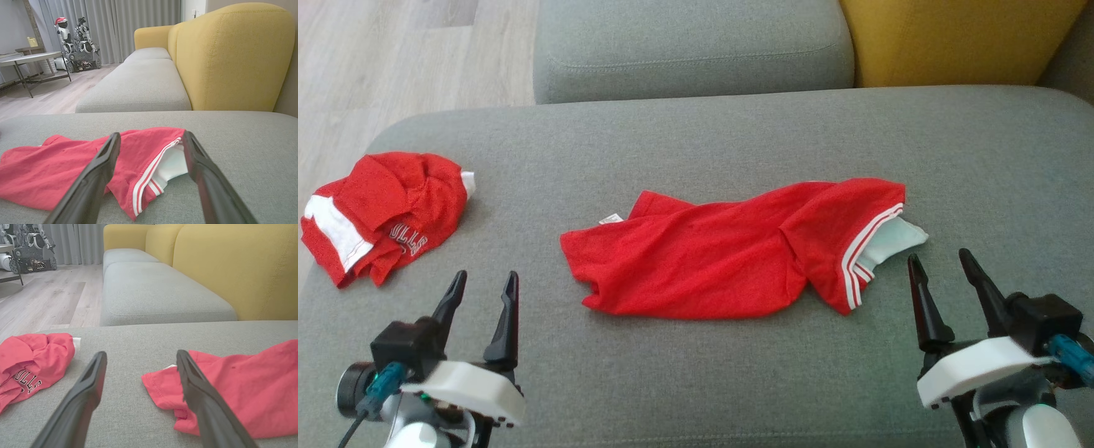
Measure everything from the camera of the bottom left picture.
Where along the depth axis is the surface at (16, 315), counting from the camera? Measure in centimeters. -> Roughly 137.5 cm
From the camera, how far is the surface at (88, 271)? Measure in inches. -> Roughly 115.1 in
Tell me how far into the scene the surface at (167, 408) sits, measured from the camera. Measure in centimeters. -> Roughly 25.1 cm
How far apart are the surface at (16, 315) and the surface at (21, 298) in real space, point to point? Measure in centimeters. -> Roughly 42.8 cm
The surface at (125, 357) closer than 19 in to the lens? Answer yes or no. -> Yes
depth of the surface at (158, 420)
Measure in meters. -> Roughly 0.248 m
